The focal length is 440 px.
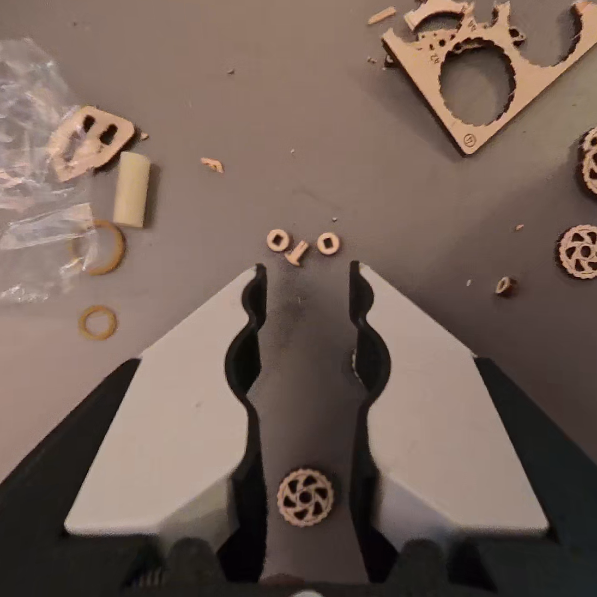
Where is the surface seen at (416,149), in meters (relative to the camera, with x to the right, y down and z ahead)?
(0.047, -0.058, 0.174)

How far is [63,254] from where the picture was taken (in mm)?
166

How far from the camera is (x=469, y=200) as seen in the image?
174mm

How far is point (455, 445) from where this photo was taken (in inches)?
2.85

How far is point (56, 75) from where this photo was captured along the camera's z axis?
169 millimetres

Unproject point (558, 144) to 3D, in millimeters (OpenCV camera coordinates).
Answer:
(106, -61, 177)

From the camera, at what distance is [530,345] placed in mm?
173

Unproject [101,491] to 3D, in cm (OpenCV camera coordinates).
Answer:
(-3.0, 3.0, 6.7)

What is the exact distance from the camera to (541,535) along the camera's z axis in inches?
2.33

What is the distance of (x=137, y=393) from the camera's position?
3.34 inches

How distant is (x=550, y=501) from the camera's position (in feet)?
0.21

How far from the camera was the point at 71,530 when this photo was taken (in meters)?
0.06
